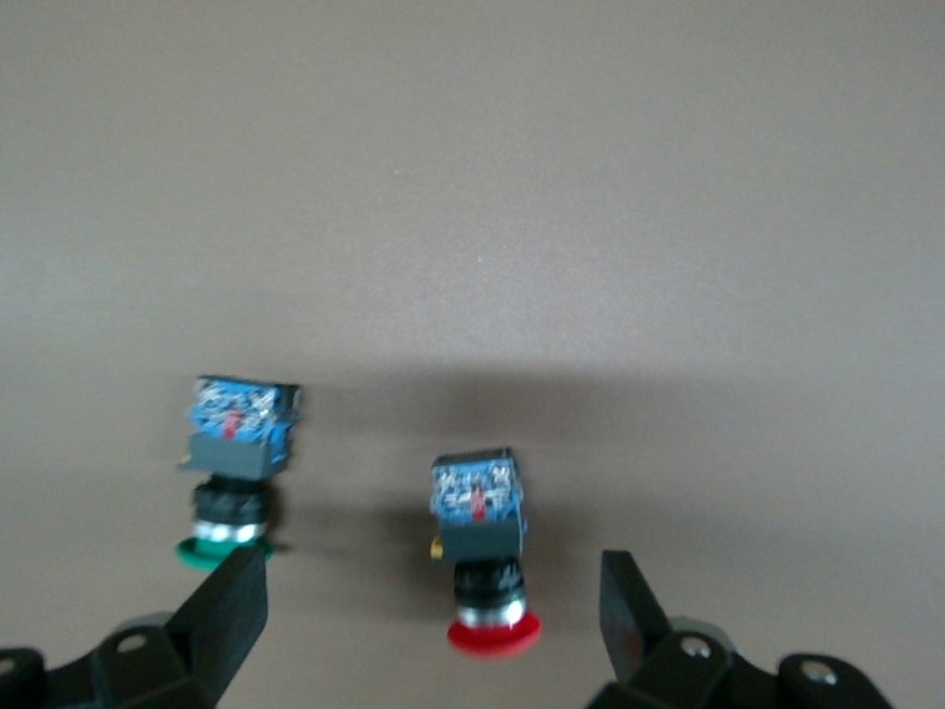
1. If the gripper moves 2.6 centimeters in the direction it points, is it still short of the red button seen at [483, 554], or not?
yes
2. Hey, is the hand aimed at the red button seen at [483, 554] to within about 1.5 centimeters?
no
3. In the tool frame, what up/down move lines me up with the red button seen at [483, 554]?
2.6 centimeters down
